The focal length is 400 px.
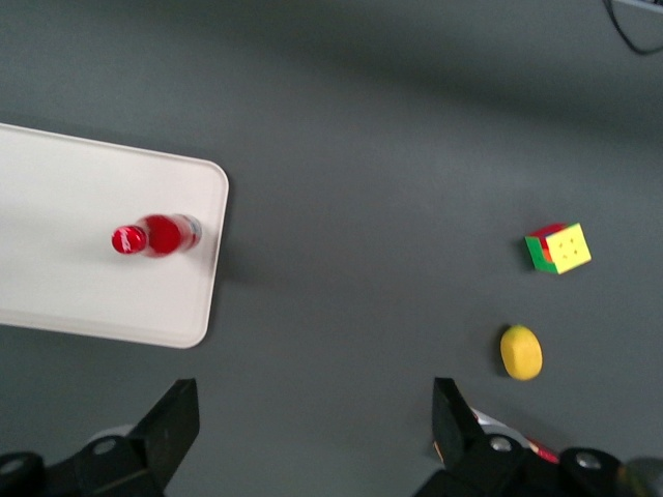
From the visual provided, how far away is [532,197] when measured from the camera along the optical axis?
61.9cm

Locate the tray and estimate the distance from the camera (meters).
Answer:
(62, 269), 0.555 meters

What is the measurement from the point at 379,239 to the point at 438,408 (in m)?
0.475

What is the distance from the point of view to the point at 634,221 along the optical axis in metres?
0.640

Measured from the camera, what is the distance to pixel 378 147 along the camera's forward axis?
58.9cm

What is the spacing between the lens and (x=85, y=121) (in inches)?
21.46

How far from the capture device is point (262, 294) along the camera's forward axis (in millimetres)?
587

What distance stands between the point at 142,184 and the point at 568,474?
0.587 metres

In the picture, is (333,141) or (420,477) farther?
(420,477)

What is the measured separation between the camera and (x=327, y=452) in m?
0.615

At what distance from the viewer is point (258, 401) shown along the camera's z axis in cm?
59.8

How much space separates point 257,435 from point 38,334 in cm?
34.4

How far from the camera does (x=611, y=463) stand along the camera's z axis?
86 mm

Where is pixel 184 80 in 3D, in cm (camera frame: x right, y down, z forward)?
(-21.2, -23.6, 55.4)

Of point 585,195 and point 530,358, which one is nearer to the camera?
point 530,358

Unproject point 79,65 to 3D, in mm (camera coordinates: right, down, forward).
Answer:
(-351, -250, 539)

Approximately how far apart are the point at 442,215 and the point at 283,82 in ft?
1.001
